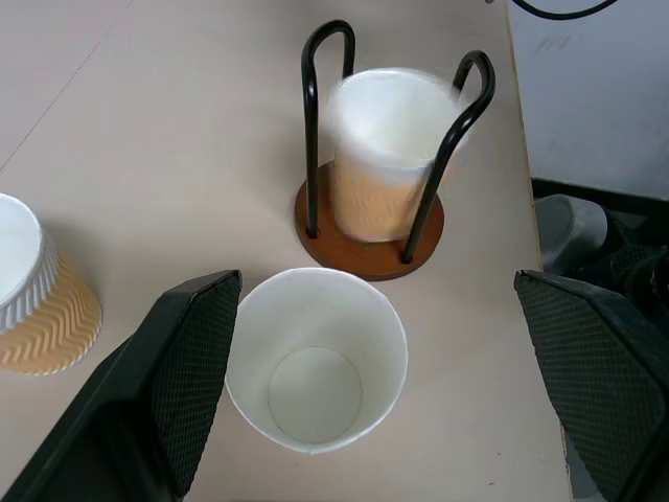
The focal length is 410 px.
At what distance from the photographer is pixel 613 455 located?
0.068m

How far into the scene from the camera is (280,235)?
28.8 centimetres

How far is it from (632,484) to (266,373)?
0.187 metres

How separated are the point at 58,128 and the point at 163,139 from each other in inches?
3.39

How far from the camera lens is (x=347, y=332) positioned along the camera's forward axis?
220 mm

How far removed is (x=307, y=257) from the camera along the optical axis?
0.281 m

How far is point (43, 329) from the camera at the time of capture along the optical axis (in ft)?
0.643

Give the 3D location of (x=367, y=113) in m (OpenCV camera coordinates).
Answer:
(0.019, -0.079, 0.233)

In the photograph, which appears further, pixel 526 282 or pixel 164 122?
pixel 164 122

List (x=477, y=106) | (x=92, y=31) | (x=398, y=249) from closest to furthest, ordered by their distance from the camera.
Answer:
1. (x=477, y=106)
2. (x=398, y=249)
3. (x=92, y=31)

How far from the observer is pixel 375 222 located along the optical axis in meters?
0.252

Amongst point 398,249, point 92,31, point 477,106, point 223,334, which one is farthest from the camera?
point 92,31

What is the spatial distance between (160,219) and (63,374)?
0.114 metres

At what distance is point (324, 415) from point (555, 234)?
0.341 metres

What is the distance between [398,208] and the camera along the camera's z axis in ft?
0.776

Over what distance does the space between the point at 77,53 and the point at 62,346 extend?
11.42 inches

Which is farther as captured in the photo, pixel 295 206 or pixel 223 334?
pixel 295 206

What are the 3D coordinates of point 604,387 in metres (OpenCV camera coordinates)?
(0.046, 0.023, 0.069)

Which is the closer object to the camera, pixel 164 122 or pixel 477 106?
pixel 477 106

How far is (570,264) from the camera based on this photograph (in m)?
0.433

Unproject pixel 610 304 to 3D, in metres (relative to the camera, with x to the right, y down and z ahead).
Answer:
(0.050, 0.009, 0.073)

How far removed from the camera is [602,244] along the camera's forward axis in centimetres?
42.5

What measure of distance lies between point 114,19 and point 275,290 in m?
0.373
